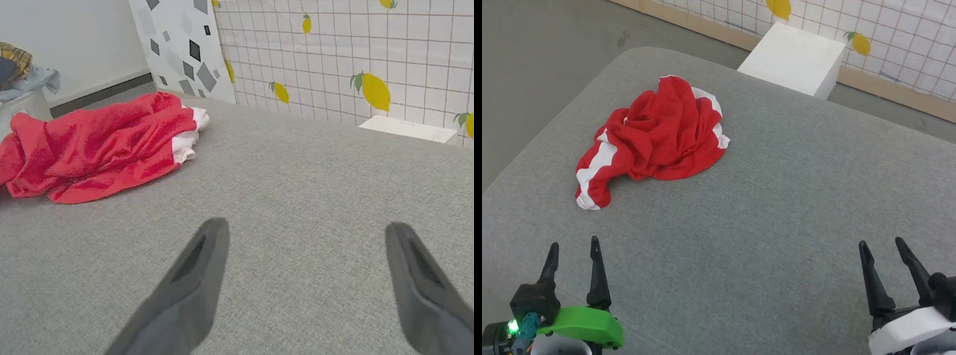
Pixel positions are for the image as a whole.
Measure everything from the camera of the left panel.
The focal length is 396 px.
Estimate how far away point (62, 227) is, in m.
0.347
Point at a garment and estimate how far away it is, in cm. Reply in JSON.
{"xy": [76, 150], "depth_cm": 36.8}
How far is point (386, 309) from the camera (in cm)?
22.3
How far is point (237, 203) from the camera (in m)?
0.336
